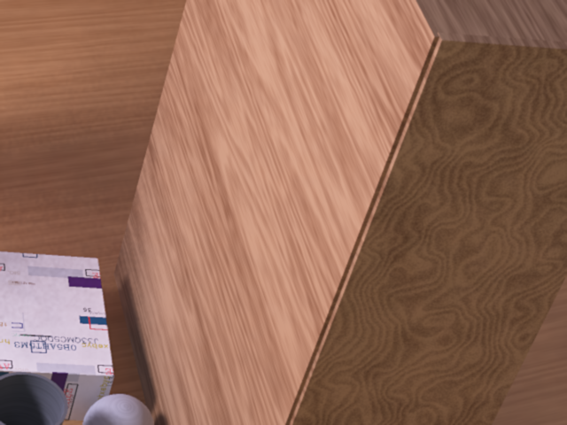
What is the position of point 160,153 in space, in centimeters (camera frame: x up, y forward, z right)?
(5.6, 156.2, -11.7)

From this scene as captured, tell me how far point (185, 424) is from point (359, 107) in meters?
0.457

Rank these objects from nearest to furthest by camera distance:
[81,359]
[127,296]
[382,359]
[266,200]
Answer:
[382,359], [266,200], [81,359], [127,296]

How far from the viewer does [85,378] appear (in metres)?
1.509

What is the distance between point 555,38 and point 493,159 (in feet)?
0.308

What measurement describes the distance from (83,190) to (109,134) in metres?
0.112

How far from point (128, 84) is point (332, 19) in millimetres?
839

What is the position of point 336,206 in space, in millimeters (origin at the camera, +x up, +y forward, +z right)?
(4, 1148, 37)

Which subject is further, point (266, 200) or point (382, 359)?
point (266, 200)

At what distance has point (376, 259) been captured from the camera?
1.126 meters

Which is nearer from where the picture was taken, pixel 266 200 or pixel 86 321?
pixel 266 200

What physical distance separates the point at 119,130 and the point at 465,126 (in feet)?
2.937

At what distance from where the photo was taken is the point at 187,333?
146.6 cm

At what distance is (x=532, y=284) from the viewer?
3.886ft

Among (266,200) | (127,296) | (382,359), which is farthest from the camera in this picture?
(127,296)

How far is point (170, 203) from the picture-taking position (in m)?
1.527

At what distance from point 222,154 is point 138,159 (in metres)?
0.495

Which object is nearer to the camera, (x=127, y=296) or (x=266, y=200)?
(x=266, y=200)

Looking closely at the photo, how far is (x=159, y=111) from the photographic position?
156.9cm

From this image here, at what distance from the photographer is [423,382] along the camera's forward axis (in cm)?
123.1

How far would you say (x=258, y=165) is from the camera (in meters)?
1.303

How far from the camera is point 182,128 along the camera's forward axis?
1497 mm

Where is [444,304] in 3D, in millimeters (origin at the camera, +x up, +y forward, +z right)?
(-66, 1175, 115)
